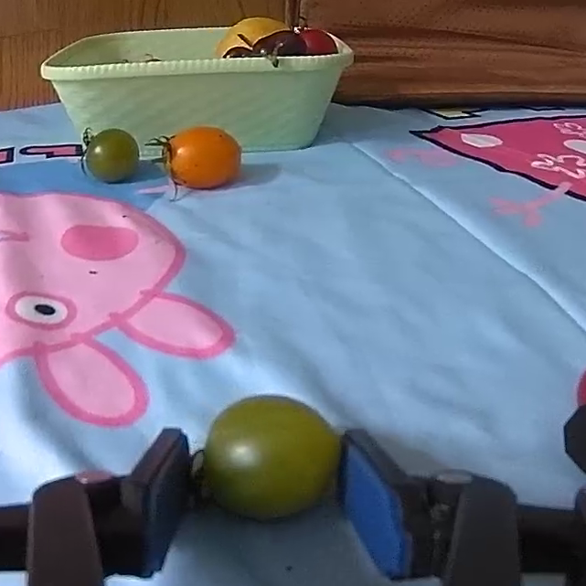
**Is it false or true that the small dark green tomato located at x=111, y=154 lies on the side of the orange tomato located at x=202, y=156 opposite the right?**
true

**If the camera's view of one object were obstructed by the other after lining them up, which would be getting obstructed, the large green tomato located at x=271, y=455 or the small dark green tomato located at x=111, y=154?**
the small dark green tomato

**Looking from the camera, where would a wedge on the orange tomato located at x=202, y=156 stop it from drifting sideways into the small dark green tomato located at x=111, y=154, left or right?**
left

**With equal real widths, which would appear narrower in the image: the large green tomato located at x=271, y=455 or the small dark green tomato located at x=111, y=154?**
the small dark green tomato

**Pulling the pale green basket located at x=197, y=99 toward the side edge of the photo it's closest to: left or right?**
left

